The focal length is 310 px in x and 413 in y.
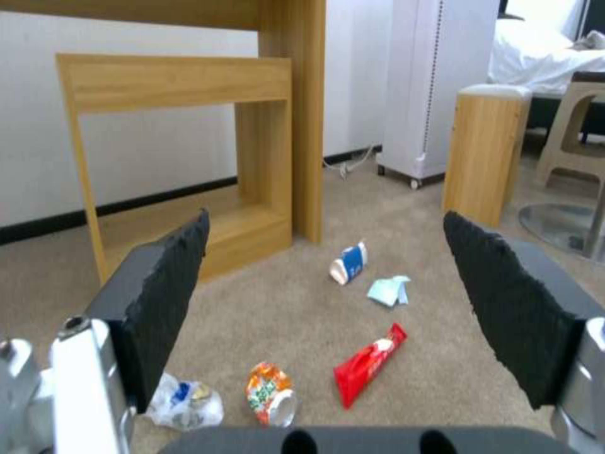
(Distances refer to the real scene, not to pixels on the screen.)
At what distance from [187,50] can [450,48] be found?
1204 mm

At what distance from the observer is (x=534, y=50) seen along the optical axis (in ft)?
6.709

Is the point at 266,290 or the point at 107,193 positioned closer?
the point at 266,290

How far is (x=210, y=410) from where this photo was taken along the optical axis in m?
0.527

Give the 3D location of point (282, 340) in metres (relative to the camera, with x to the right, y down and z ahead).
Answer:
(-0.047, 0.202, 0.722)

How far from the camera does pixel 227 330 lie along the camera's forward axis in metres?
0.748

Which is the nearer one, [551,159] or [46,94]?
[46,94]

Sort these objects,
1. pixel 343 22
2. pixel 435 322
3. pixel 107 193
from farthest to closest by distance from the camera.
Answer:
pixel 343 22 > pixel 107 193 > pixel 435 322

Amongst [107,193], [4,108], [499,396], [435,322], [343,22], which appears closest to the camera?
[499,396]

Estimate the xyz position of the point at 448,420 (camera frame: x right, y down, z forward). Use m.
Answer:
(0.276, 0.275, 0.568)

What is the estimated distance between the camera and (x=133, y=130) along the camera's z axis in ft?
4.104

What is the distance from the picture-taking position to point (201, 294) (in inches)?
34.02

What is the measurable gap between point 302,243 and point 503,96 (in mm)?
871

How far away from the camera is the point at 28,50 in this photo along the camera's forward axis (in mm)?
1017

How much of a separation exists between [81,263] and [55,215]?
1.010 ft

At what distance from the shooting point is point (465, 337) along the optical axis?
73.7 centimetres

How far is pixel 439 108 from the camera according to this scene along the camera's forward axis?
1.477 meters

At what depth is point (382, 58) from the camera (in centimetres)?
201.9

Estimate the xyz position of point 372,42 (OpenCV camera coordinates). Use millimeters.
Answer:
(451, -889, 1931)

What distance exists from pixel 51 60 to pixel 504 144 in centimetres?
168.1

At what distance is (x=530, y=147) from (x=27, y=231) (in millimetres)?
3239

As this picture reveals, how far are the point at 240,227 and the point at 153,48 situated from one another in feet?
2.426
